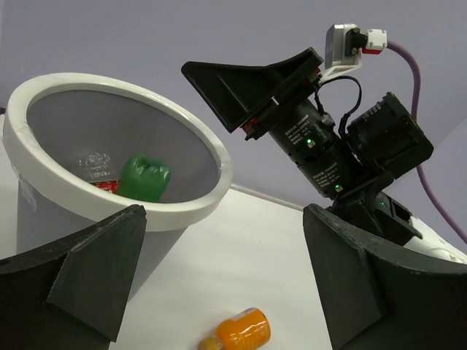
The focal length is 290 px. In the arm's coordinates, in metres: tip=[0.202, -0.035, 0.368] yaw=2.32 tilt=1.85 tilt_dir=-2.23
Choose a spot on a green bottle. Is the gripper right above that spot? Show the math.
Green bottle: at (144, 177)
Where the gripper would land: below the image
Error right in the image ≈ -0.049 m
Error up in the image ≈ 0.172 m
Image right, in the arm's axes = (cos(yaw), sin(yaw)) = (cos(2.32), sin(2.32)) = (-0.681, 0.732)
Image up, in the arm's axes = (-sin(yaw), cos(yaw)) = (-0.732, -0.681)
Move = error right · image right + error up · image up = -0.049 · (-0.681, 0.732) + 0.172 · (-0.732, -0.681) = (-0.093, -0.153) m
New position = tip + move = (0.202, -0.035) + (-0.093, -0.153) = (0.109, -0.188) m
Distance to move = √((-0.093)² + (-0.153)²) = 0.179 m
Lined up (within 0.02 m)? 0.179 ≥ 0.02, so no
